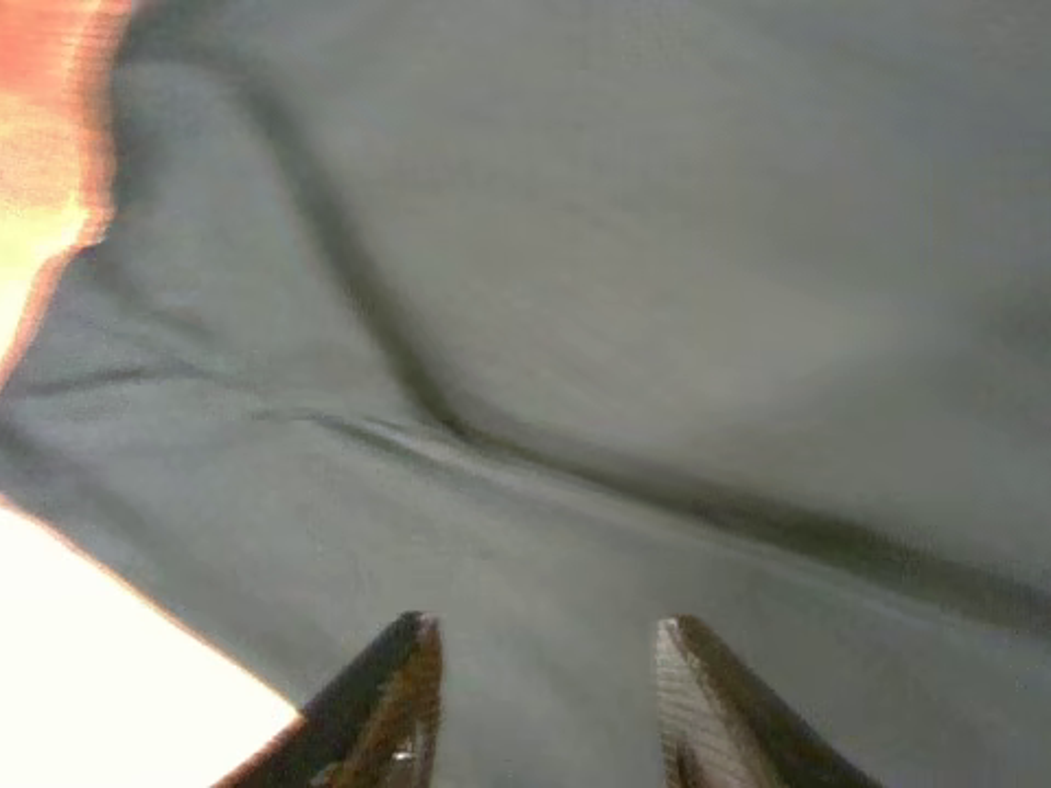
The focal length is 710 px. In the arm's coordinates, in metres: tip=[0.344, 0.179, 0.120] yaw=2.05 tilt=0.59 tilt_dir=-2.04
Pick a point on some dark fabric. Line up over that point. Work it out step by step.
Dark fabric: at (607, 316)
Going straight down, the gripper lands at: (700, 524)
Gap right in the image ≈ -0.029 m
Gap up in the image ≈ 0.065 m
Image right, in the arm's axes = (cos(yaw), sin(yaw)) = (cos(2.05), sin(2.05)) = (-0.461, 0.887)
Image up, in the arm's axes = (-sin(yaw), cos(yaw)) = (-0.887, -0.461)
Move = gap right × image right + gap up × image up = -0.029 × (-0.461, 0.887) + 0.065 × (-0.887, -0.461) = (-0.044, -0.056) m
Goal = tip + move = (0.344, 0.179) + (-0.044, -0.056) = (0.300, 0.123) m
Length of the move = √((-0.044)² + (-0.056)²) = 0.071 m
Lined up to begin with (within 0.02 m)? 0.071 ≥ 0.02, so no
